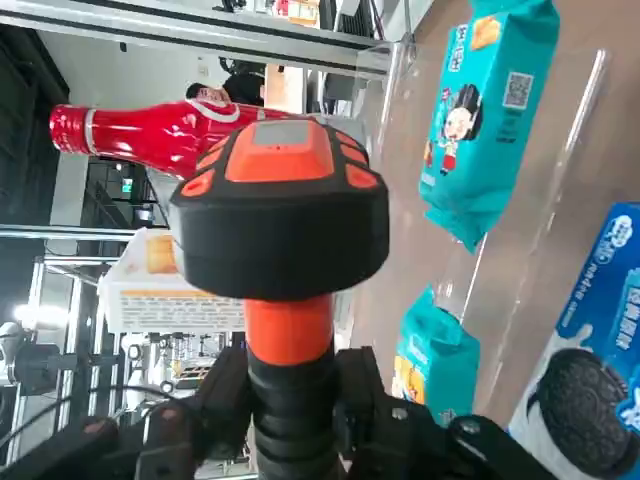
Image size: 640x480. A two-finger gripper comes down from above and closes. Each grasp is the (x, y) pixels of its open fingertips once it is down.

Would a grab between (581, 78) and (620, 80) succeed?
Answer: Yes

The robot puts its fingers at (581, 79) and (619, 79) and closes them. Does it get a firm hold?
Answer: Yes

